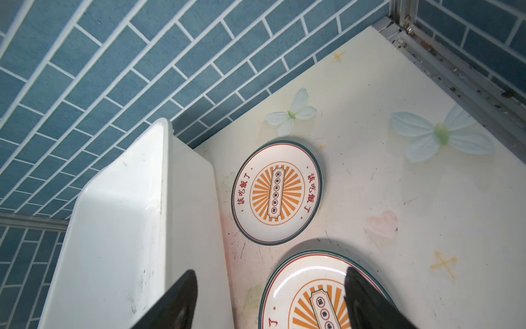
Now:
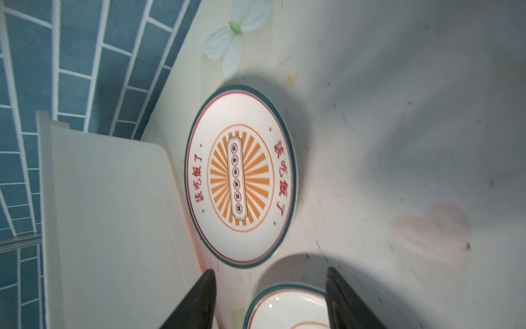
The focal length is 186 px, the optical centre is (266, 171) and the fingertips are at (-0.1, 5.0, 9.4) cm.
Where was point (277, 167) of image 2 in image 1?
[308, 187]
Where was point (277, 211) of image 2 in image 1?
[304, 211]
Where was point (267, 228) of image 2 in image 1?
[295, 221]
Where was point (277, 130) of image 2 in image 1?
[312, 168]
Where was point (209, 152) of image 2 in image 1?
[257, 174]
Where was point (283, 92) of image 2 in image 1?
[317, 152]
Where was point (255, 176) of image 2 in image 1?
[291, 191]
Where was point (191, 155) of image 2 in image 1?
[242, 173]
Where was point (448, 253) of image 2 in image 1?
[389, 233]
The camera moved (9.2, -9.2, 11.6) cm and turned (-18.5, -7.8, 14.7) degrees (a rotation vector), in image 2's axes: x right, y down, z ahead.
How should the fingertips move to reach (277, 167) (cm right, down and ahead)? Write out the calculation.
Match in image 1: (308, 187)
Lens distortion: small
Corrected for the turn = (308, 187) rotated by (18.5, 7.8, -14.7) degrees = (332, 110)
Shift in y = 110 - 167 = -57 px
Pixels from centre = 110 - 171 = -61 px
Depth = (focal length * move down - pixels from centre * move ahead) / shift = (186 * (-9.2) - (-61) * 11.6) / (-57) = (-1711.2 - (-707.6)) / (-57) = -1003.6 / (-57) = 17.6 cm
Right of the camera = (x - centre x) * depth / focal length = (277 - 266) * 17.6 / 186 = 1.0 cm
Down from the camera = (y - centre y) * depth / focal length = (167 - 171) * 17.6 / 186 = -0.4 cm
From the fingertips = (right, down, depth) - fingertips = (1.0, -0.4, 17.6) - (-0.1, 5.0, 9.4) = (1.1, -5.4, 8.2) cm
Between the fingers? no
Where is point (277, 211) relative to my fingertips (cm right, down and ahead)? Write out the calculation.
Match in image 1: (304, 211)
Lens distortion: small
Corrected for the turn = (304, 211) rotated by (18.5, 7.8, -14.7) degrees = (332, 137)
Shift in y = 137 - 211 = -74 px
Pixels from centre = 137 - 171 = -34 px
Depth = (focal length * move down - pixels from centre * move ahead) / shift = (186 * (-9.2) - (-34) * 11.6) / (-74) = (-1711.2 - (-394.4)) / (-74) = -1316.8 / (-74) = 17.8 cm
Right of the camera: about 1.1 cm
Down from the camera: about 3.6 cm
From the fingertips = (right, down, depth) - fingertips = (1.1, 3.6, 17.8) - (-0.1, 5.0, 9.4) = (1.2, -1.4, 8.4) cm
Between the fingers? no
